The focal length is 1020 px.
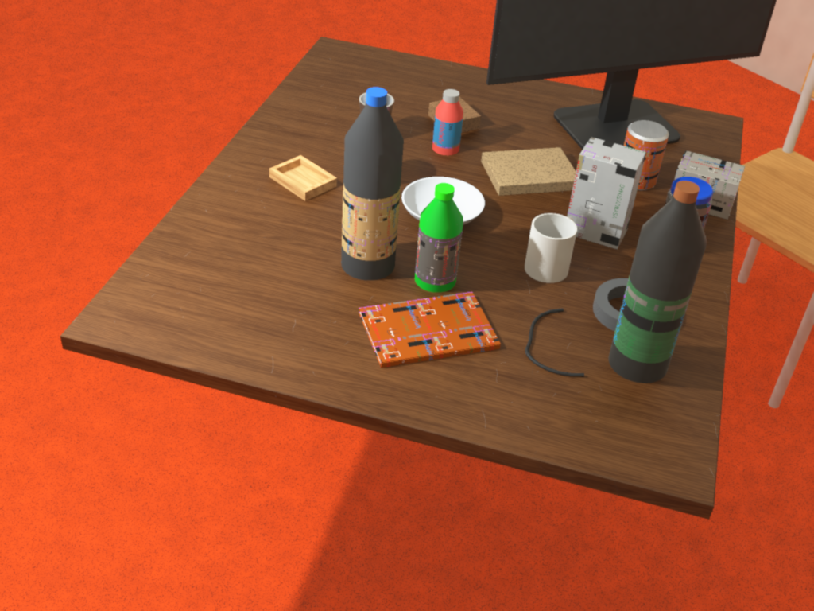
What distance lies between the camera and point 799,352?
100.90 inches

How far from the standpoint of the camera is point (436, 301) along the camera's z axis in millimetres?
1585

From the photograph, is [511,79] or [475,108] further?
[475,108]

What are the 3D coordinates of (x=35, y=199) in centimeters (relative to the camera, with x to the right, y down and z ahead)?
(-117.1, -33.4, 320.5)

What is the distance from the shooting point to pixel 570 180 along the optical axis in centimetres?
186.1

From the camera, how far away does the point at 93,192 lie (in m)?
3.253

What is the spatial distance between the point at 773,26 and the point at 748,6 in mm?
2327

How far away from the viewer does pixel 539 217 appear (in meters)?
1.648

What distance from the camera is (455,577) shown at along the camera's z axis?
7.257ft

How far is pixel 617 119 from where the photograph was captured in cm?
206.4

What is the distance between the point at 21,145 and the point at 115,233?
635 mm

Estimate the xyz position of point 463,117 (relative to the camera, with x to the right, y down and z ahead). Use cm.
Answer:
(11.0, -37.0, 200.0)

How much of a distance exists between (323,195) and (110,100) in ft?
7.191

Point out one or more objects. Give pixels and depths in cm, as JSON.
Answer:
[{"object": "can", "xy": [650, 143], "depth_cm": 182.2}]

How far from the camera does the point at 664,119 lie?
2.087 meters

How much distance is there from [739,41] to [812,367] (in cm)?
115.5

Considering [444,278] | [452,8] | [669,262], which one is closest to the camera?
[669,262]

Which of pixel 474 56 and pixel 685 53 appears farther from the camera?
pixel 474 56
